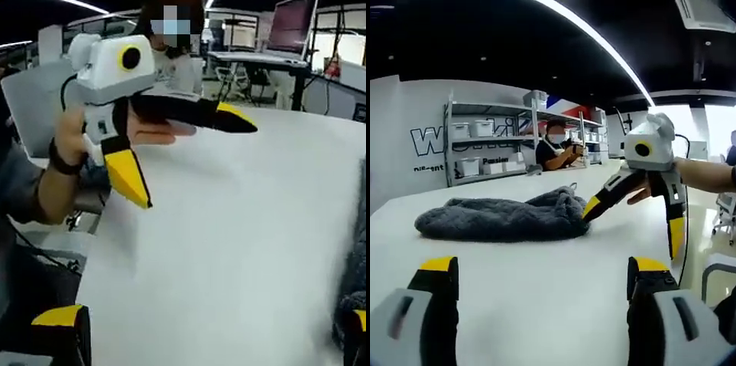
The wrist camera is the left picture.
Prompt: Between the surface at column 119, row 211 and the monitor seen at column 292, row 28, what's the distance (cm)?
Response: 74.4 centimetres

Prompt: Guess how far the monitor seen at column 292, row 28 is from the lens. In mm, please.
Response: 564 millimetres

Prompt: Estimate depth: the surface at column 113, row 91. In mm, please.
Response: 215 millimetres

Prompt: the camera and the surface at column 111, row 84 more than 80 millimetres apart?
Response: yes

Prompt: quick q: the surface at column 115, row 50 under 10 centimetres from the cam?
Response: no

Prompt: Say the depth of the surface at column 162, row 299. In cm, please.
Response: 14.2 centimetres

